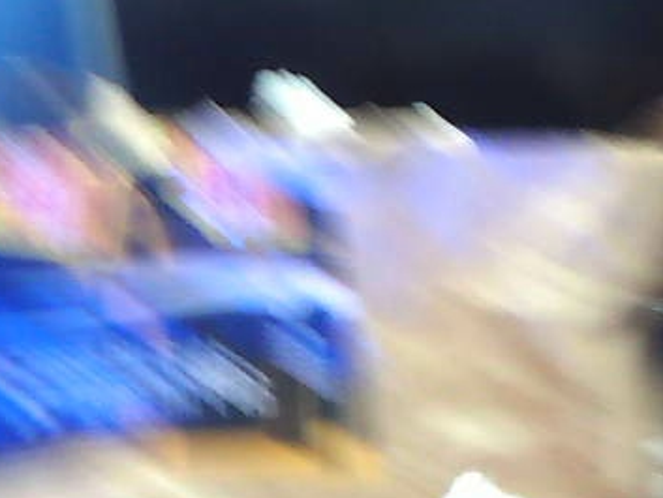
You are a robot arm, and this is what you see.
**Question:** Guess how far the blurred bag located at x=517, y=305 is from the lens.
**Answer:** It's roughly 0.382 m from the lens.

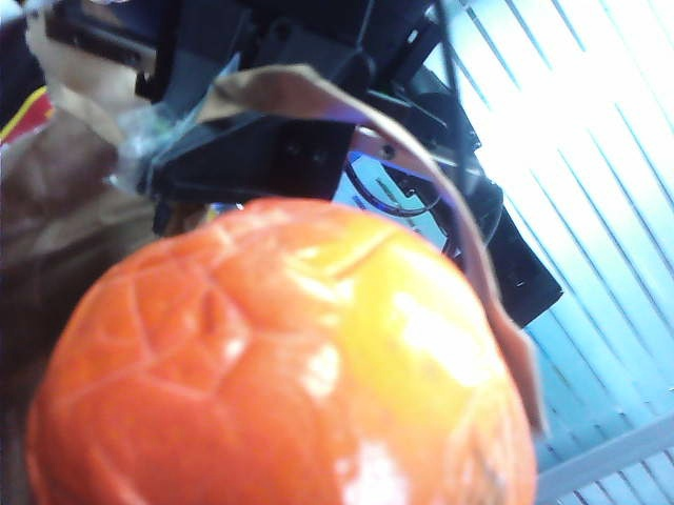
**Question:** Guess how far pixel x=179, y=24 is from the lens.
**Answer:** It's roughly 0.158 m from the lens.

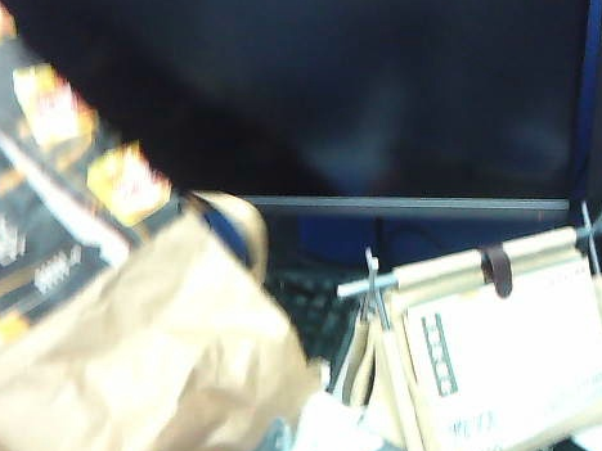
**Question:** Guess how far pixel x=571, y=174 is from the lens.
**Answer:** It's roughly 0.517 m from the lens.

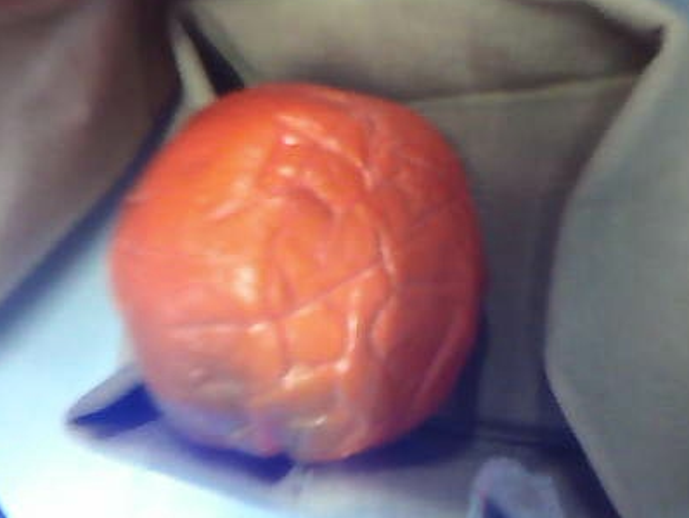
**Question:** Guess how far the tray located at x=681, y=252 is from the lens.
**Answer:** It's roughly 0.154 m from the lens.

